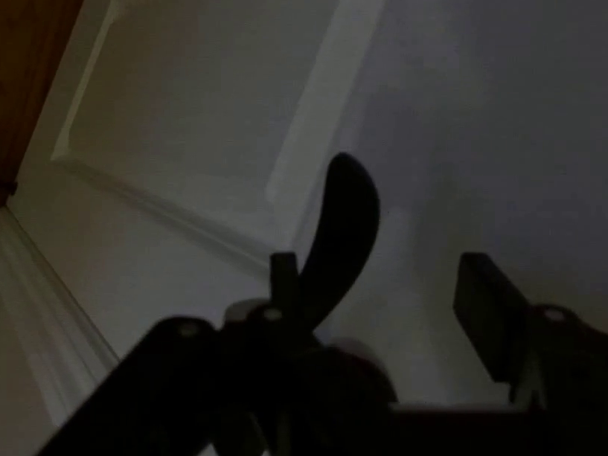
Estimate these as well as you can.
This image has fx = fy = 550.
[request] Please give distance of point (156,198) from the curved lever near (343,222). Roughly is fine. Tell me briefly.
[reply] Just about 30 centimeters.
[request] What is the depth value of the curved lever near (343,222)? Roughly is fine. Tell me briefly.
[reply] The curved lever near (343,222) sits about 19 centimeters away.
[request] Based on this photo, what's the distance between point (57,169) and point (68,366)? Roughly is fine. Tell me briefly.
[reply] About 39 centimeters apart.
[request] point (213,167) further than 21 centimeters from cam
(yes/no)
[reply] Yes
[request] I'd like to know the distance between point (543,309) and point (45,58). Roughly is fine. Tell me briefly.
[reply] Best guess: 106 centimeters.
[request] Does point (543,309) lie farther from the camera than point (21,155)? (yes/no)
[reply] No
